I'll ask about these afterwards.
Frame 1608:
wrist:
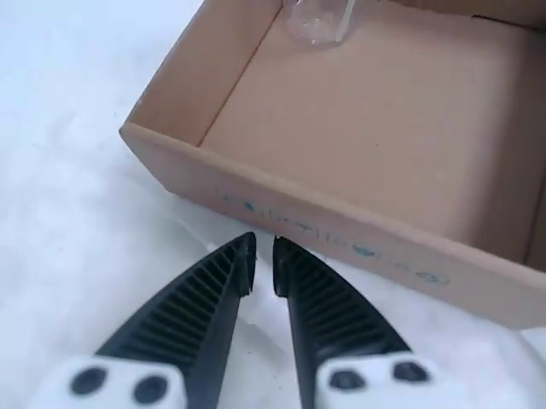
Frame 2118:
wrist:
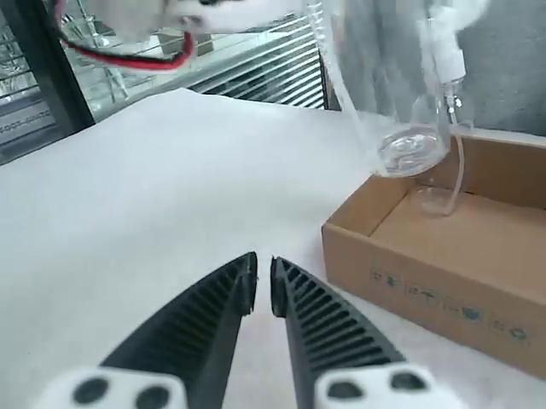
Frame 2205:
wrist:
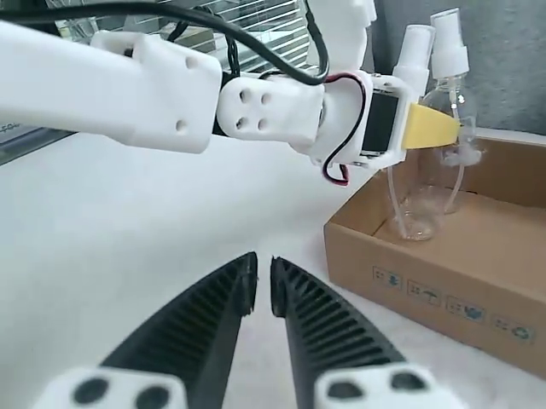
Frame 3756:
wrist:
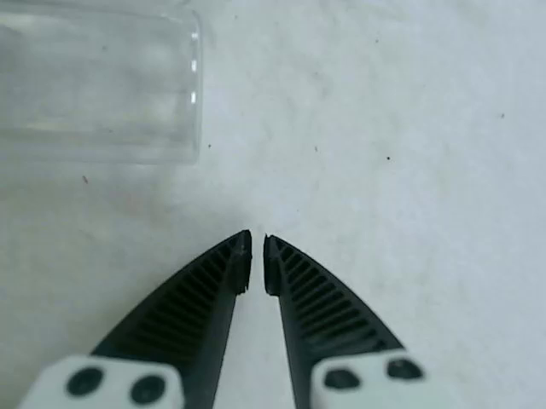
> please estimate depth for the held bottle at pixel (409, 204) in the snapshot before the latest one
about 31.9 cm
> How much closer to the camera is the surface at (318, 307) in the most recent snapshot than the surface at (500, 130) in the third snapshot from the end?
30.9 cm
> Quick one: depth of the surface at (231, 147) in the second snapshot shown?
about 46.0 cm
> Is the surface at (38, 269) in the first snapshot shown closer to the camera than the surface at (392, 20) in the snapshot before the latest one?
yes
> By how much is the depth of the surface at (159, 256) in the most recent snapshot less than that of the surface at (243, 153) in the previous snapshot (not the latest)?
29.3 cm
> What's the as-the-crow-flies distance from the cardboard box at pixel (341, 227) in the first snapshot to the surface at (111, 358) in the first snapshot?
about 7.8 cm
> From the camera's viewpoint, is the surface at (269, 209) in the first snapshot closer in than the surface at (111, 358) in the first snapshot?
no
